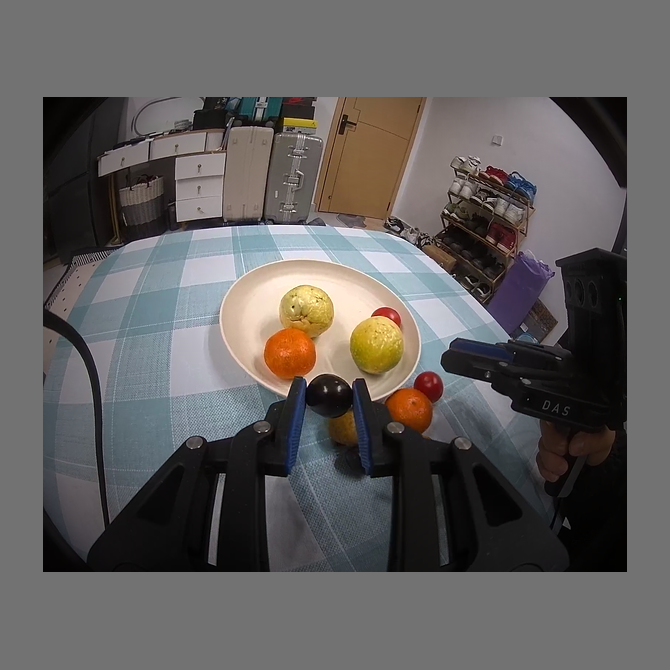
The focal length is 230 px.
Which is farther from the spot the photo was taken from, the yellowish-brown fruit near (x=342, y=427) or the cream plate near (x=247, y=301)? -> the cream plate
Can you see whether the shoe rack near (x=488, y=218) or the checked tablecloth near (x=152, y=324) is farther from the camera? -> the shoe rack
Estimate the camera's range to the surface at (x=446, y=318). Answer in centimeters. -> 30.7 centimeters
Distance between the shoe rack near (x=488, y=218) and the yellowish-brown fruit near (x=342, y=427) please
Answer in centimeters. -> 182.1 centimeters
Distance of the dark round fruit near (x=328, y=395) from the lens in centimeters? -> 11.3 centimeters
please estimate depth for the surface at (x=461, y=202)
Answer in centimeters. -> 140.6 centimeters
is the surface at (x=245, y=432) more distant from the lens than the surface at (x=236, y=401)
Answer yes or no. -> no
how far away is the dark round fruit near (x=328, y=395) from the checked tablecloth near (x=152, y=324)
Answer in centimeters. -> 20.7 centimeters
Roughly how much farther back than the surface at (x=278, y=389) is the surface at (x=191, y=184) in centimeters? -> 90.7 centimeters
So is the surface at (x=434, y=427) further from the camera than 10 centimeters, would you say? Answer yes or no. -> yes
